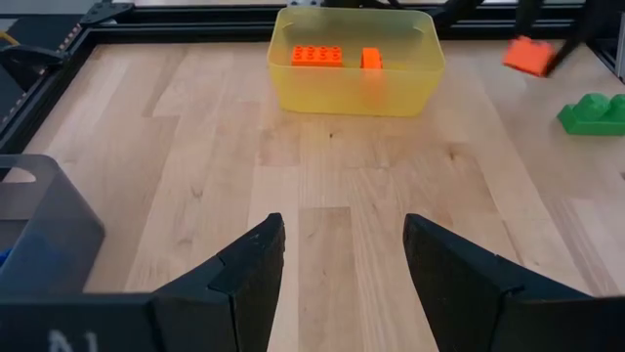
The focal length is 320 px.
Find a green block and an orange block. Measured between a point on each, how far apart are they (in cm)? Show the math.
Green block: at (593, 116), depth ≈ 33.8 cm
Orange block: at (528, 57), depth ≈ 26.9 cm
Offset across the image ≈ 12.2 cm
Depth offset = 33.8 − 26.9 = 6.9 cm
Total distance = √(offset across the image² + depth offset²) = √(12.2² + 6.9²) = 14.0 cm
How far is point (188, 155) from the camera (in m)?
0.331
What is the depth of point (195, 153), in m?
0.334
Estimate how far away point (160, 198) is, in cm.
30.0
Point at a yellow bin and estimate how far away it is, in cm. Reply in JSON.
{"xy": [348, 89], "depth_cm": 33.7}
